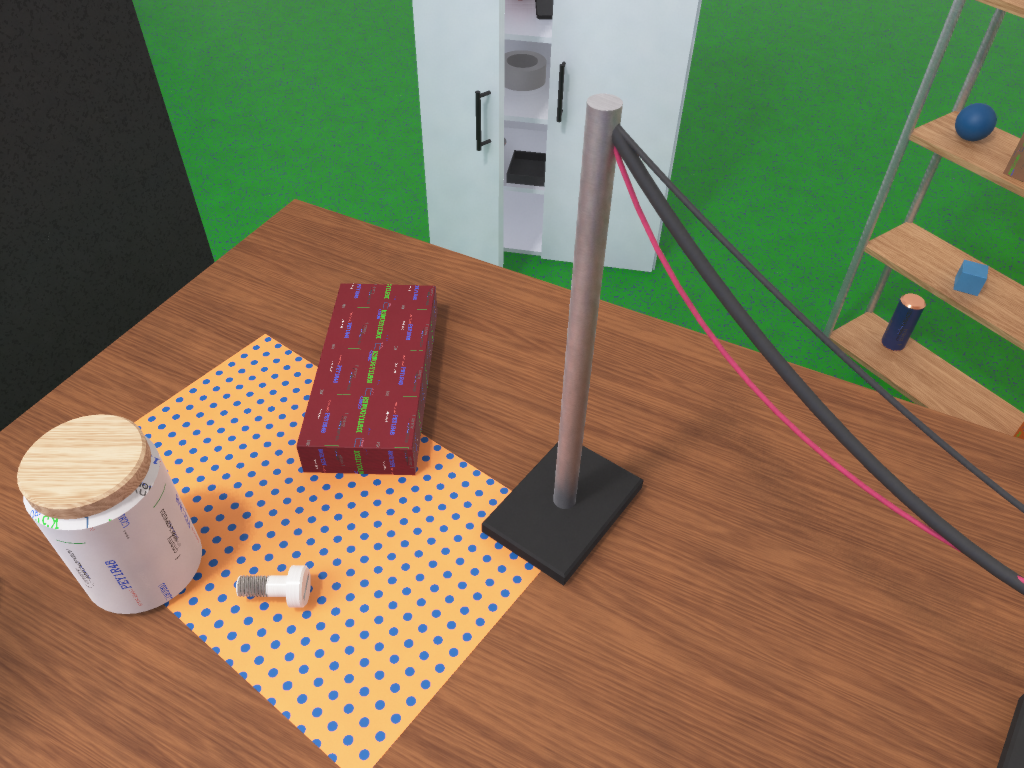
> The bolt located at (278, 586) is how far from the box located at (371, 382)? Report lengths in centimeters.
My estimate is 20.0 cm.
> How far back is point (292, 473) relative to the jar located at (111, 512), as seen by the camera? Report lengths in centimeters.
Roughly 17.1 cm farther from the camera.
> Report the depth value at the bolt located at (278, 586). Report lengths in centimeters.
Looks like 58.8 cm.
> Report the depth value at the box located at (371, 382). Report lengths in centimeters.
Roughly 71.3 cm from the viewpoint.
